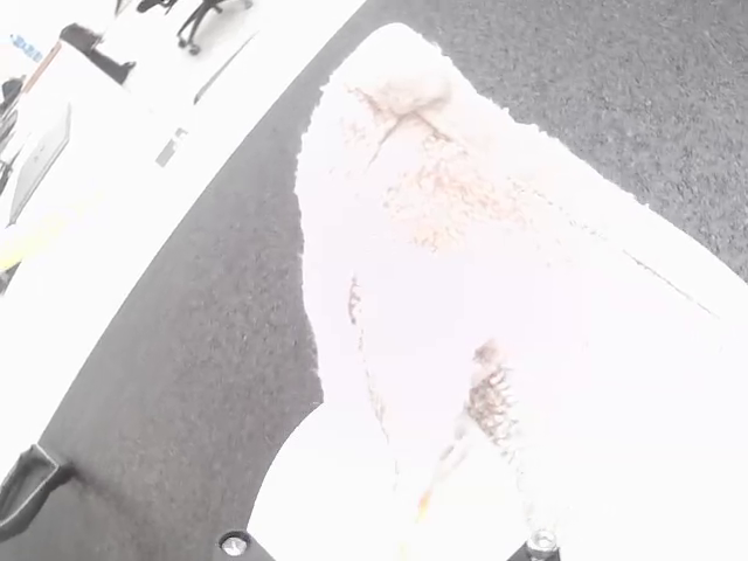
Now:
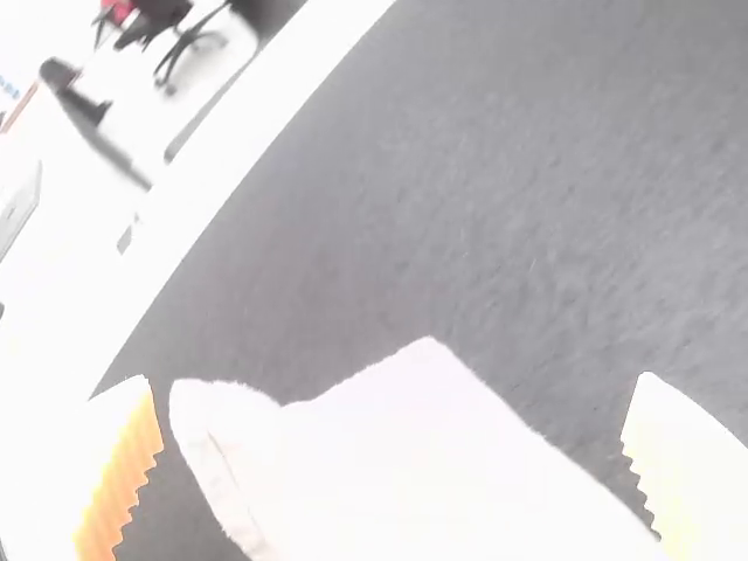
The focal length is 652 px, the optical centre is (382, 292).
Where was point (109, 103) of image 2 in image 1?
[132, 64]
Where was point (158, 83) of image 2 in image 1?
[182, 44]
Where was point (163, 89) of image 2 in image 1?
[187, 49]
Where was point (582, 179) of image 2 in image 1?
[638, 51]
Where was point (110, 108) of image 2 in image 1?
[133, 68]
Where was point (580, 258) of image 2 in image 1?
[643, 114]
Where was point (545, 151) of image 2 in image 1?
[600, 30]
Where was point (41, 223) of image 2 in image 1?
[71, 159]
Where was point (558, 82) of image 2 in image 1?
out of view
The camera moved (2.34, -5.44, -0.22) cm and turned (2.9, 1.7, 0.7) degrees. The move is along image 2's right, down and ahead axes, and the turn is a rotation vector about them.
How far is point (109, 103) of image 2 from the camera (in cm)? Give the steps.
Match in image 1: (132, 64)
Lens distortion: too large to triangulate
Estimated depth: about 406.1 cm
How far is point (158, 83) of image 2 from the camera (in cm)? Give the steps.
Match in image 1: (182, 44)
Lens distortion: too large to triangulate
Estimated depth: about 370.5 cm
